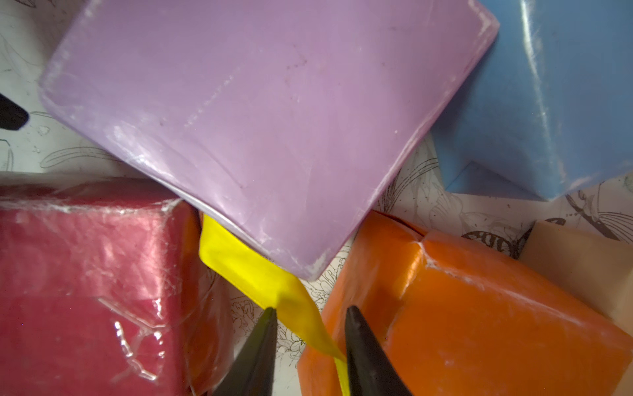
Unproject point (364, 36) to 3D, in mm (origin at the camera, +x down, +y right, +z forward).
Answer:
(-57, 21, 87)

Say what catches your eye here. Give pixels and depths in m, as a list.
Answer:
- lilac paper-wrapped box (257, 120): 0.087 m
- dark red wrapped box (85, 274): 0.092 m
- yellow satin ribbon (260, 274): 0.097 m
- orange wrapped box (462, 308): 0.103 m

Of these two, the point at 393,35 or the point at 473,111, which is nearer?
the point at 393,35

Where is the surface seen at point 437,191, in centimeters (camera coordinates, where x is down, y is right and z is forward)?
(-0.2, 10.2, 17.7)

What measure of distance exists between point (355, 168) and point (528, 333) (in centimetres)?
11.3

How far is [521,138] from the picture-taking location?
0.104 meters

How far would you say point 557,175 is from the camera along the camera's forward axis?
0.099m

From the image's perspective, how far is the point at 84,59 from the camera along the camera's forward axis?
0.080 m

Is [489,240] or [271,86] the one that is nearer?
[271,86]

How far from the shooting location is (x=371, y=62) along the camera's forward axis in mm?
88

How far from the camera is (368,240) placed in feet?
0.482

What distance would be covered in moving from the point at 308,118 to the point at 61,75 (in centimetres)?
9.1

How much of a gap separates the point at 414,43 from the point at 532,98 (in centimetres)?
5.8

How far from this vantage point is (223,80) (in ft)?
0.277

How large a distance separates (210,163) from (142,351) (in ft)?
0.273

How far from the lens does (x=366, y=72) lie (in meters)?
0.089

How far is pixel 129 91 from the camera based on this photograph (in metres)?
0.082

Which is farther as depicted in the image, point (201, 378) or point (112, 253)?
point (201, 378)
